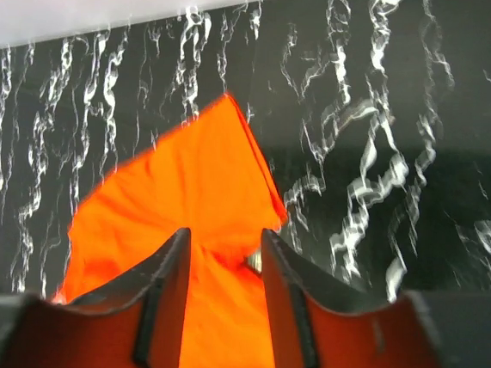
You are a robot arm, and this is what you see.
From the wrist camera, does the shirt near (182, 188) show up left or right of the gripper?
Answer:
Left
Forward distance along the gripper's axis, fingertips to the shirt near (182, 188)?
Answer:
17.4cm
